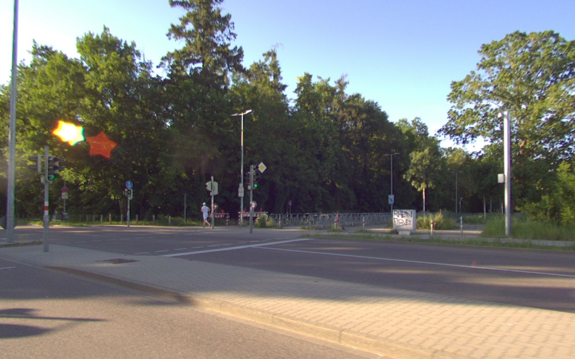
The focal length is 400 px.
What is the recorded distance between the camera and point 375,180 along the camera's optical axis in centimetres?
6902

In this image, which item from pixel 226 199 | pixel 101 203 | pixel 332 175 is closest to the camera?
pixel 101 203

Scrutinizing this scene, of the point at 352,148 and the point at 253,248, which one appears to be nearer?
the point at 253,248

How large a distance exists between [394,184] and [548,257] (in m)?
64.1

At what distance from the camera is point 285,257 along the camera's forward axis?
11394 millimetres

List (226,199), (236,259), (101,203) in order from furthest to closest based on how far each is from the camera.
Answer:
(226,199)
(101,203)
(236,259)

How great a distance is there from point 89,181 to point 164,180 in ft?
23.0

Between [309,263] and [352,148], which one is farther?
[352,148]

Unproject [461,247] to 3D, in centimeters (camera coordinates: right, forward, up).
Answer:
(570, 1298, -218)

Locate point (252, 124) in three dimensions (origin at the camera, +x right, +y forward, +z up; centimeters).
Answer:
(-401, 4604, 615)

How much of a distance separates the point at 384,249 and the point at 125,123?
27399 millimetres

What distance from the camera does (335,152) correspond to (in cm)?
5966

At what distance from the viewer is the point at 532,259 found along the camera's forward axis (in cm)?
1034

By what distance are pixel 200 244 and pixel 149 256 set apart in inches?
153

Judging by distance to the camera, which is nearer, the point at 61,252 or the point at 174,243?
the point at 61,252

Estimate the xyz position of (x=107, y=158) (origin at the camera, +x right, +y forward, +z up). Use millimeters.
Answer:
(-15232, 33863, 1679)

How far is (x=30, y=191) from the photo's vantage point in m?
51.9

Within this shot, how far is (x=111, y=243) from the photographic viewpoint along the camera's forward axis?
17282mm

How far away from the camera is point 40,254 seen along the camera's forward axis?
43.5 ft

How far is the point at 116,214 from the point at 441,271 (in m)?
41.8

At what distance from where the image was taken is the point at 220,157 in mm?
37732

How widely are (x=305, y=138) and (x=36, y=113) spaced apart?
27.0 metres

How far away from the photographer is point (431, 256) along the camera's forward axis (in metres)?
11.3
